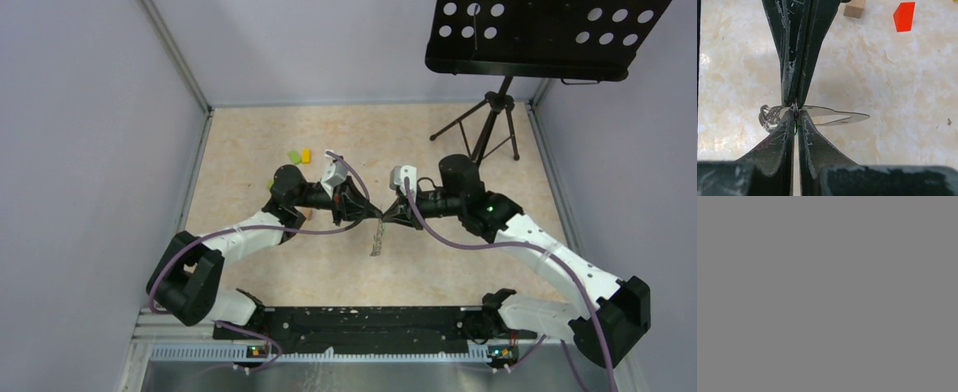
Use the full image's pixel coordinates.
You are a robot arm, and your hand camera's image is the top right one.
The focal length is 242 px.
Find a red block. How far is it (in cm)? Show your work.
Pixel: (903, 16)
Edge pixels: (901, 31), (905, 2)
Size in the image = √((905 - 901)² + (31 - 2)²) = 29 px
Actual size ≈ 4.9 cm
Depth = focal length · actual size / size in the image = 242 · 4.9 / 29 = 40.9 cm
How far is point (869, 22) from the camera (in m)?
0.418
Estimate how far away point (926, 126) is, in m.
0.365
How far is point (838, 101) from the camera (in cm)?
37.4
